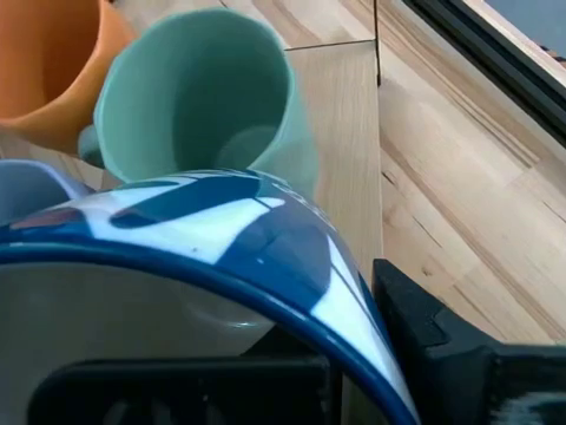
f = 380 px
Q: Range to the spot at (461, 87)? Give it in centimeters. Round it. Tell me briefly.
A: The camera is 27 cm from the spot at (461, 87).
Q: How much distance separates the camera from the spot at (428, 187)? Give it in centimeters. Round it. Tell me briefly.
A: Looks like 26 cm.
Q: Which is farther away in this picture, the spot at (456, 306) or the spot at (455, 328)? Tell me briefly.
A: The spot at (456, 306) is further.
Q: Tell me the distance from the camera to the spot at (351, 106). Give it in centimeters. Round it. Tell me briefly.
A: 25 cm.
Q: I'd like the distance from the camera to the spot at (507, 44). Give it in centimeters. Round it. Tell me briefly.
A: It's roughly 26 cm from the lens.
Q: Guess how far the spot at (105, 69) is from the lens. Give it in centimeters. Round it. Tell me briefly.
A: 18 cm, roughly.
